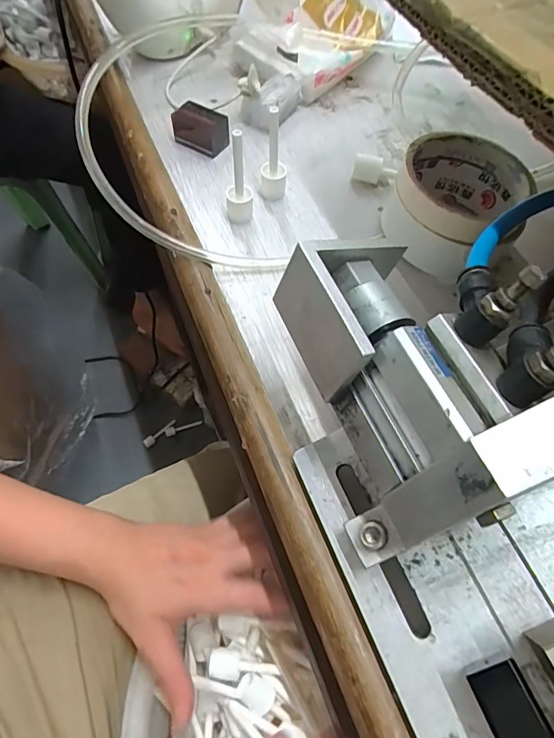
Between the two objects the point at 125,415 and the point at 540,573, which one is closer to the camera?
the point at 540,573

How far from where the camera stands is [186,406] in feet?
3.311

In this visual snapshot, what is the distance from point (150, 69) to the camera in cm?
42.4

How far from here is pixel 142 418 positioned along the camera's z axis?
3.321 ft

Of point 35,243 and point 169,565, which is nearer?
point 169,565

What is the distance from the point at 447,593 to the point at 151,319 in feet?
2.847

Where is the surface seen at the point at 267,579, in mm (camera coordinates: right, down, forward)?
(-6, 139, 301)

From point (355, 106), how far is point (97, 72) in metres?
0.212

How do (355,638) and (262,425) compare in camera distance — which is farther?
(262,425)

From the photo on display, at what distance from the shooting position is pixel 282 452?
23.8cm

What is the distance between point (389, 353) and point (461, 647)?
12.1cm

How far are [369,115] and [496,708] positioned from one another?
0.411 m

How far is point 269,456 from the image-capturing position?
23.7cm

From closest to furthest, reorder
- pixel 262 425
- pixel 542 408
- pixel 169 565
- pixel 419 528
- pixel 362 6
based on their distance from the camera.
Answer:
pixel 542 408
pixel 419 528
pixel 262 425
pixel 169 565
pixel 362 6

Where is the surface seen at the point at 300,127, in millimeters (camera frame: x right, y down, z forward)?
(20, -204, 387)

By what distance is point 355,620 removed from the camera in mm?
200

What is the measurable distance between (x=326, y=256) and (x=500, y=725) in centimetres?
18.5

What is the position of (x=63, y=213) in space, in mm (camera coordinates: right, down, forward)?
(-443, -323, 946)

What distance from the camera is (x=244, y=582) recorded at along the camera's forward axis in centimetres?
30.4

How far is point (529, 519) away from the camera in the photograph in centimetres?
19.0

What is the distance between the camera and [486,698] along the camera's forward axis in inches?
6.28

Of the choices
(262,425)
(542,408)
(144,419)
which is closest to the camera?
(542,408)

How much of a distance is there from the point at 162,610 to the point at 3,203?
132.2cm
